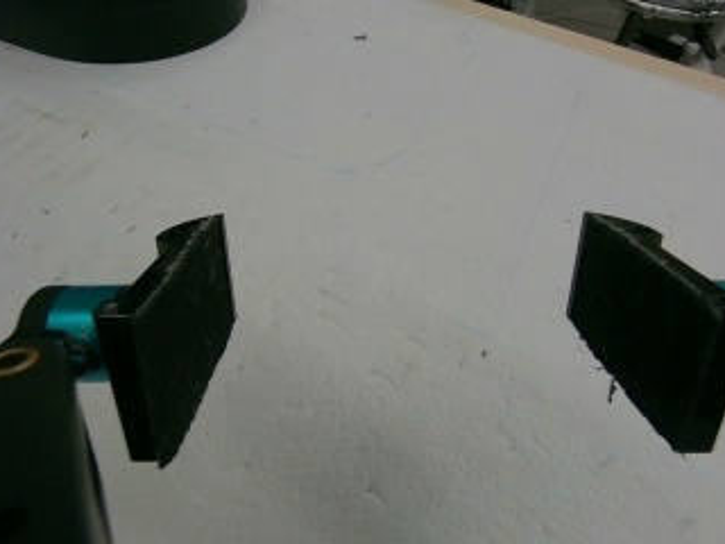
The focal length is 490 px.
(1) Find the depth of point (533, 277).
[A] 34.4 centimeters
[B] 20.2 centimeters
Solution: [B]
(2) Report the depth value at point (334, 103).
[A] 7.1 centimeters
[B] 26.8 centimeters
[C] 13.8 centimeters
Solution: [B]
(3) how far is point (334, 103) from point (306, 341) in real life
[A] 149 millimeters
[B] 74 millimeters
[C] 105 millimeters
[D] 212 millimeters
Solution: [A]
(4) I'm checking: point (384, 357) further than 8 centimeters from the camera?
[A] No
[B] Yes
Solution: [B]
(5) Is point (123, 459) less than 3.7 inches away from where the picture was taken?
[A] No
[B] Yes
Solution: [A]
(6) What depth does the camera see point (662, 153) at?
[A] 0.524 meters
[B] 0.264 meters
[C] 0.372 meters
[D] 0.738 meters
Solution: [B]
